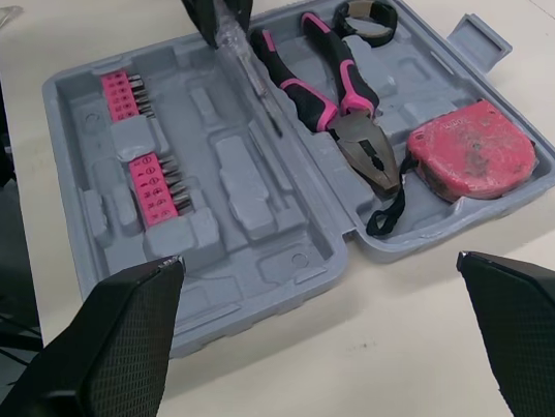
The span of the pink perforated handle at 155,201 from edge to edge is 1.6 centimeters.
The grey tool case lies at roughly 21.2 centimeters from the camera.
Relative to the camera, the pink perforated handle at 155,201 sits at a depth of 21.0 centimeters.
